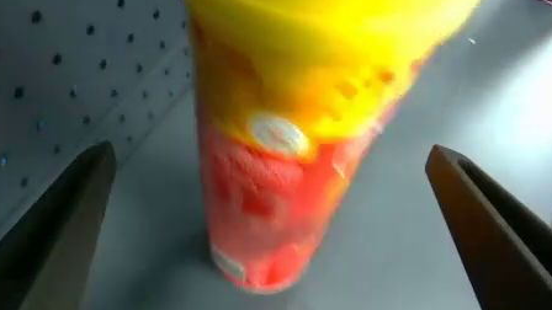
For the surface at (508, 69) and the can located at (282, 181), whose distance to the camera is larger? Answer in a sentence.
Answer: The surface at (508, 69) is the farther one.
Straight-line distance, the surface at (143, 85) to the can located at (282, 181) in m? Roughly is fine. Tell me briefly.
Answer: About 0.18 m apart.
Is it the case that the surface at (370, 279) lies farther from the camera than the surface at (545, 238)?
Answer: yes
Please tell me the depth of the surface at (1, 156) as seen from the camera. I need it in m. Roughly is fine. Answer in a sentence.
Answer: I'd estimate 0.19 m.
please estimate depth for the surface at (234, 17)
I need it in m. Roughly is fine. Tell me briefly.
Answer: Roughly 0.08 m from the viewpoint.
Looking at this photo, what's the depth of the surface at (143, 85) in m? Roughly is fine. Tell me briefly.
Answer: Roughly 0.27 m.
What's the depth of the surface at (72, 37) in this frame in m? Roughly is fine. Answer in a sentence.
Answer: I'd say 0.20 m.
